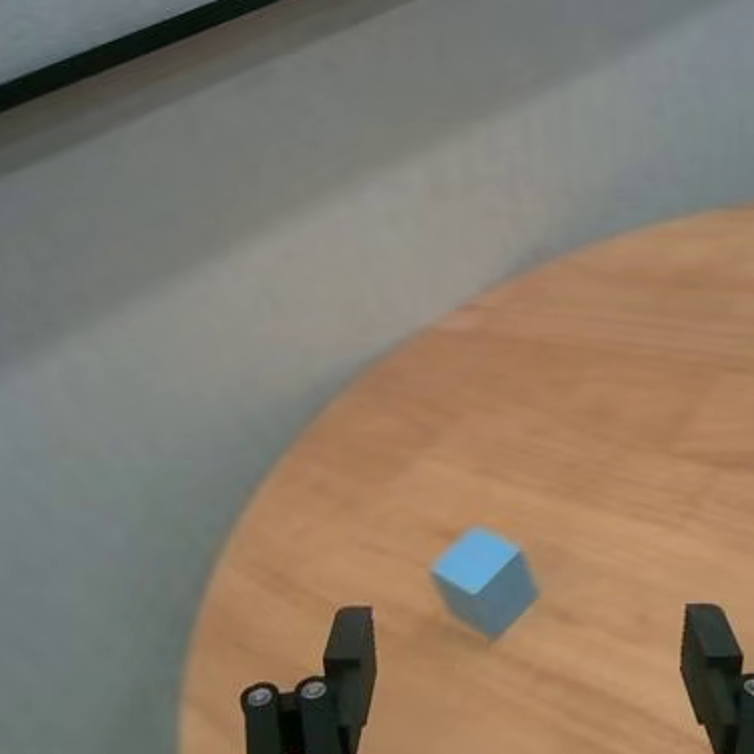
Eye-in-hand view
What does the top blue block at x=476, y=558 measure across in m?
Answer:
0.029 metres.
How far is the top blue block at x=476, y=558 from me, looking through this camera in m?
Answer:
0.337 metres.
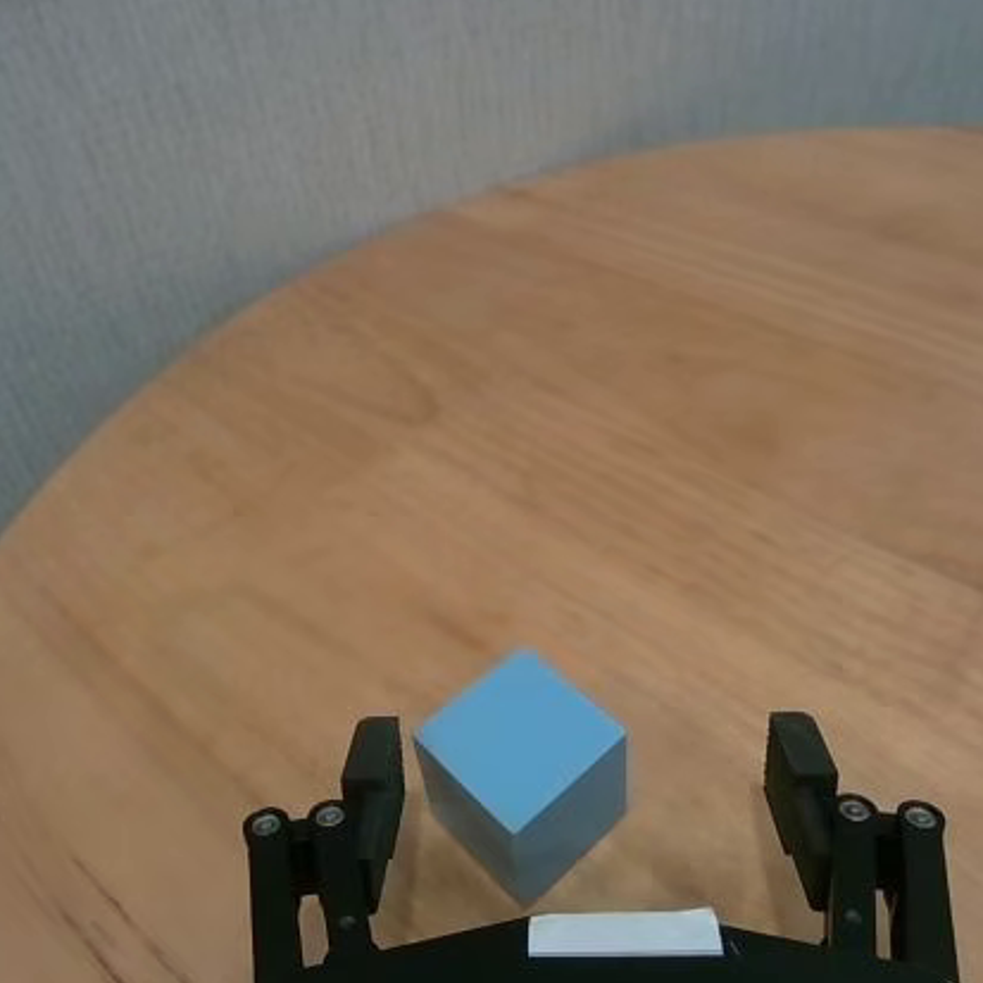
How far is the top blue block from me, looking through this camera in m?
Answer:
0.178 metres.
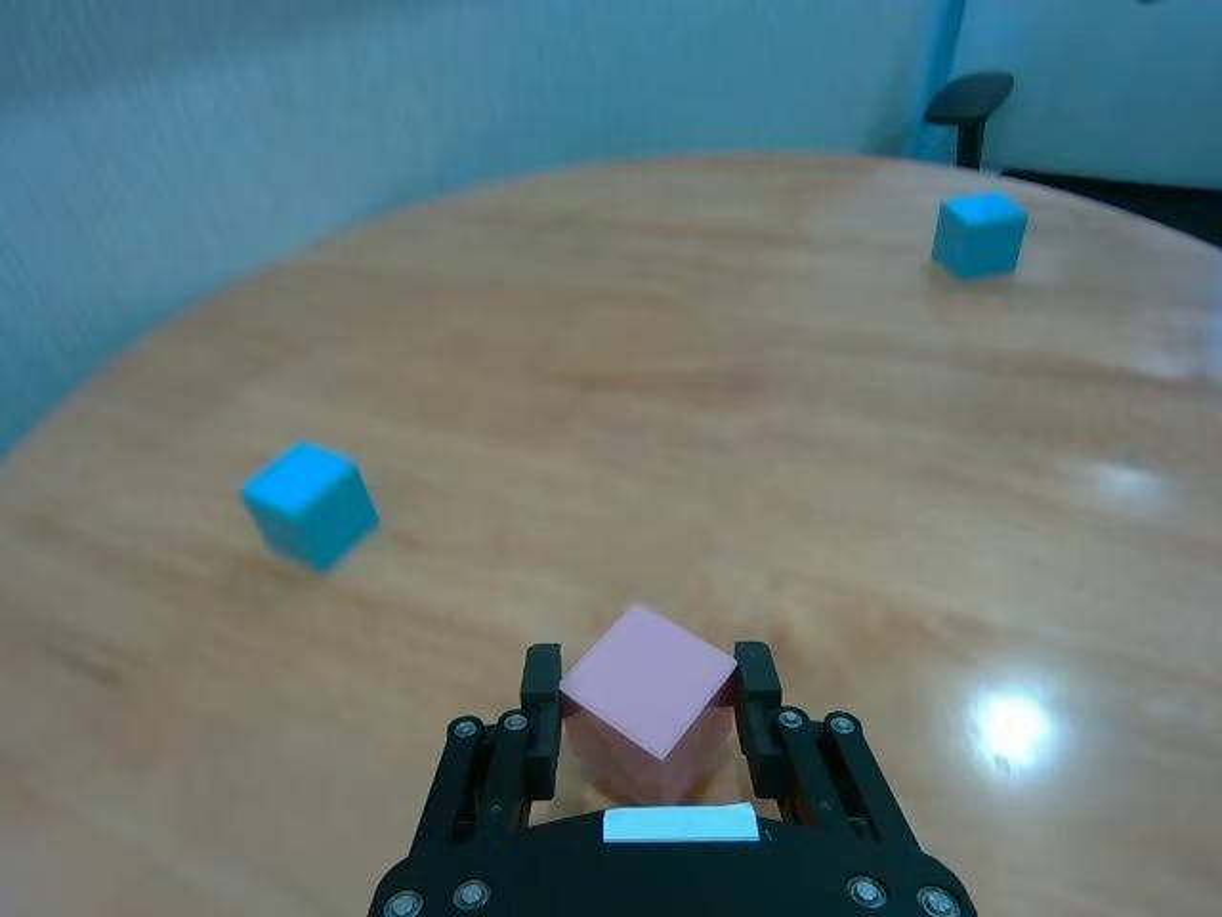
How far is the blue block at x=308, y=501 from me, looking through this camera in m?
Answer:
0.251 metres.
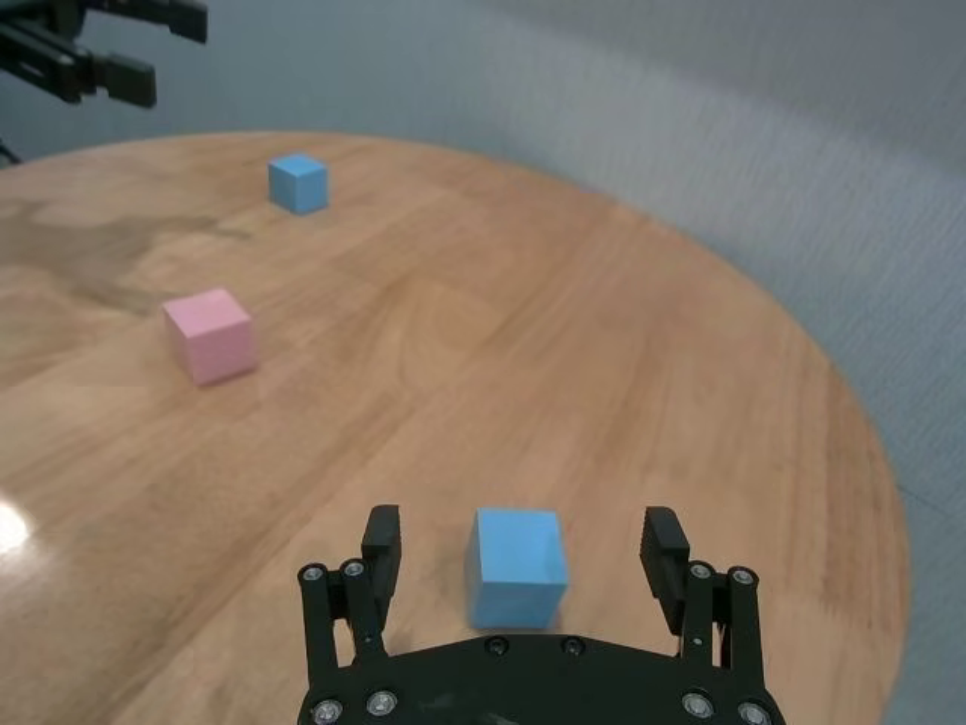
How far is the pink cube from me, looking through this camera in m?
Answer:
0.270 metres.
